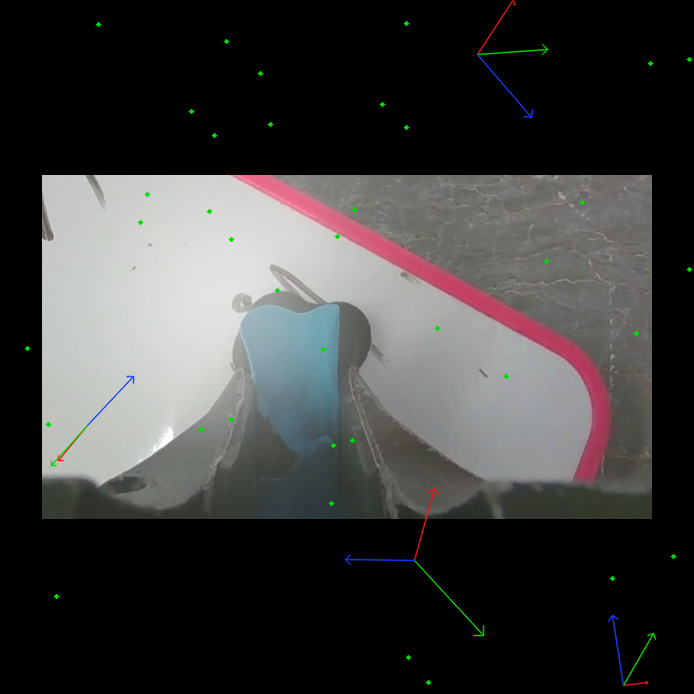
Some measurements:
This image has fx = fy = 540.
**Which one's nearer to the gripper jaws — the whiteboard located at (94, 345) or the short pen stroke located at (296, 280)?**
The short pen stroke.

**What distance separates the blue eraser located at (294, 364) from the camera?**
13.5 centimeters.

